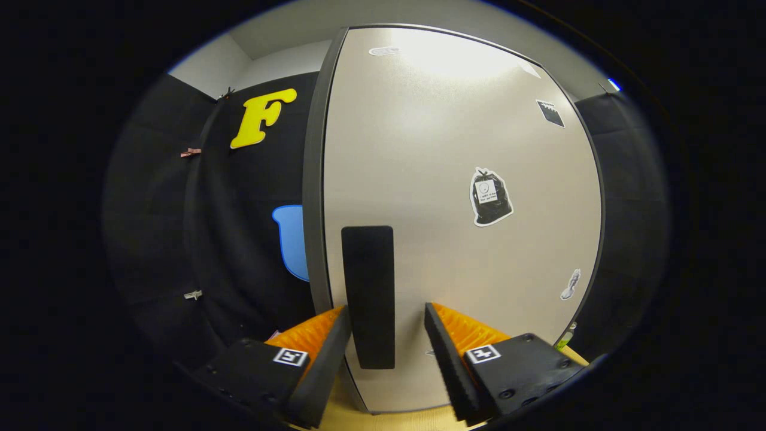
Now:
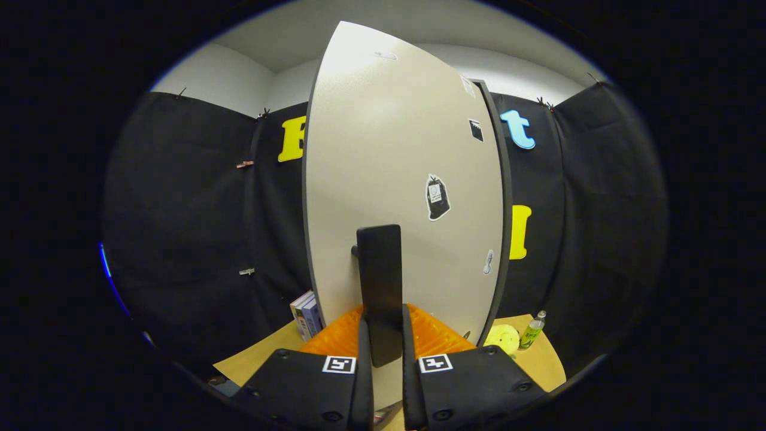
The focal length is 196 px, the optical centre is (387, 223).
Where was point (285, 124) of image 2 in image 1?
[247, 103]
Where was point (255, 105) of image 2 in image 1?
[220, 84]
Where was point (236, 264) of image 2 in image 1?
[178, 285]
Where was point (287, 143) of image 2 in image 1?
[245, 125]
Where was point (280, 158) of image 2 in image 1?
[233, 144]
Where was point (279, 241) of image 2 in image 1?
[226, 254]
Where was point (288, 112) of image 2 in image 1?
[256, 90]
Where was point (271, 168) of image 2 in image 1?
[220, 157]
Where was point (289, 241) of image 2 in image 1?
[238, 254]
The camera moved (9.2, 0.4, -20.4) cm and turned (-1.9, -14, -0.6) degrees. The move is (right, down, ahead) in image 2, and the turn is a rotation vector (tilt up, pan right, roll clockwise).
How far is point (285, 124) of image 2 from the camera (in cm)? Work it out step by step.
Match in image 1: (247, 103)
Lens distortion: too large to triangulate
Depth ≈ 84.1 cm
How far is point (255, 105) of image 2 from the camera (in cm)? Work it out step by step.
Match in image 1: (220, 84)
Lens distortion: too large to triangulate
Depth ≈ 84.6 cm
